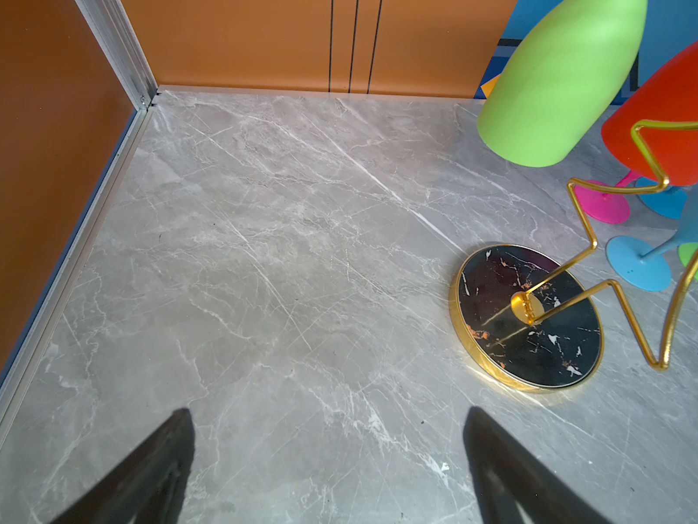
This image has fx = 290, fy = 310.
pixel 579,391 depth from viewpoint (millimeters) ... 319
farther from camera (pixel 44,396 vs pixel 393,160) ... pixel 393,160
estimated 3D distance, pixel 393,160 to pixel 44,396 (millimeters) ... 483
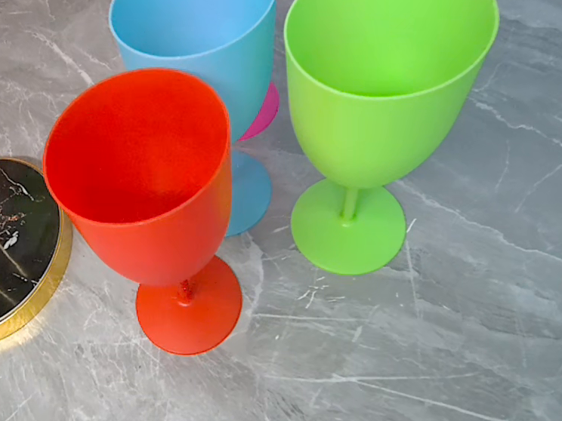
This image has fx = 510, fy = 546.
pixel 454,351 depth from viewpoint (millimeters) ... 346
farther from camera (pixel 326,225 vs pixel 164,136) ... pixel 326,225
estimated 3D distance, pixel 282,357 to pixel 498,257 (millimeters) ... 149
